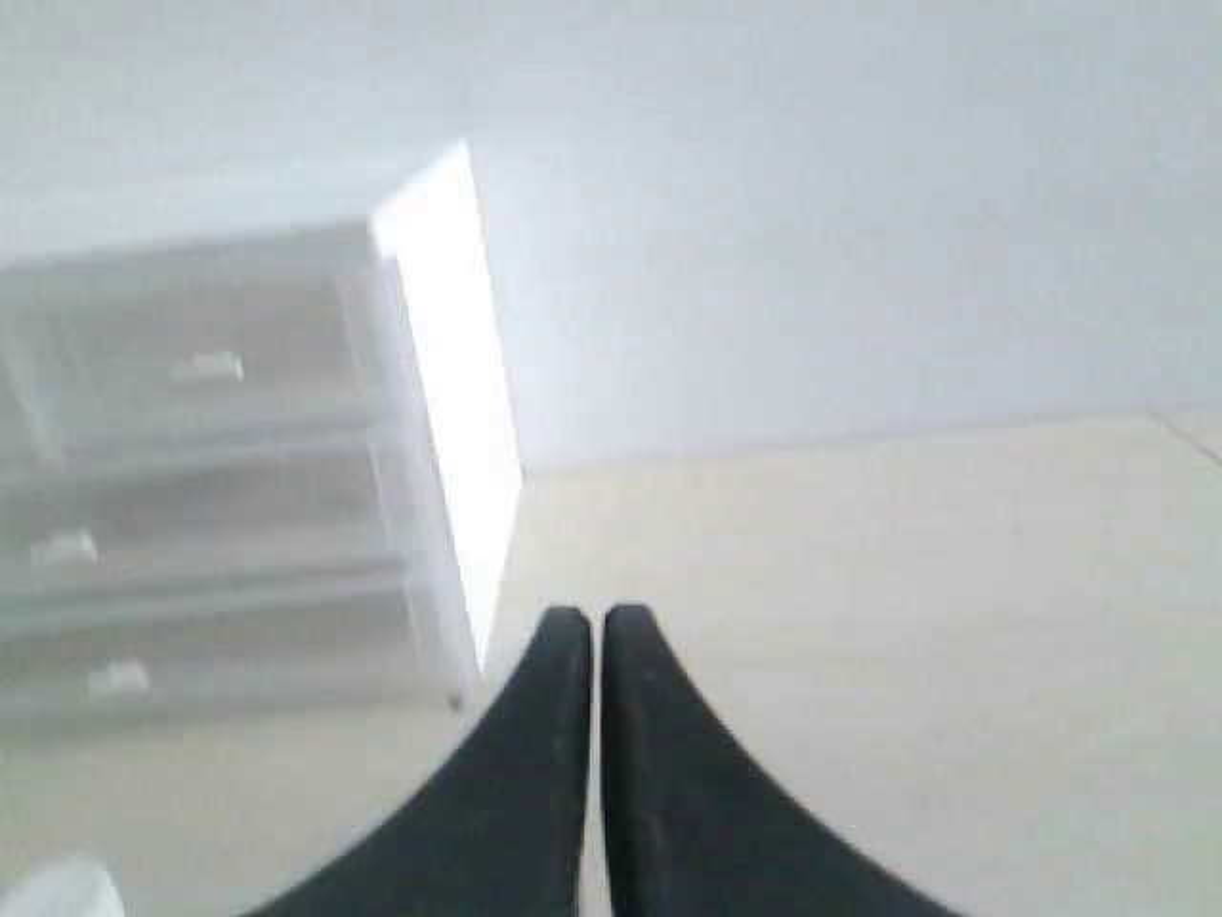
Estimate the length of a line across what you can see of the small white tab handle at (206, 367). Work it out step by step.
Actual span ≈ 3.3 cm
Edge pixels: (172, 370), (242, 364)
Apparent span = √((242 - 172)² + (370 - 364)²) = 70 px
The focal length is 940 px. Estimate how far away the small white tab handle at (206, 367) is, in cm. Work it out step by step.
Distance from the camera = focal length × actual span / apparent span = 940 × 3.3 / 70 = 44.3 cm
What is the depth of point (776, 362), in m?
0.68
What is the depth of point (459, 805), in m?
0.07
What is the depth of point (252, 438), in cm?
45.2
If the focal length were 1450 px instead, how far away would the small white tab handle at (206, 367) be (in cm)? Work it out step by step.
Distance from the camera = focal length × actual span / apparent span = 1450 × 3.3 / 70 = 68.4 cm
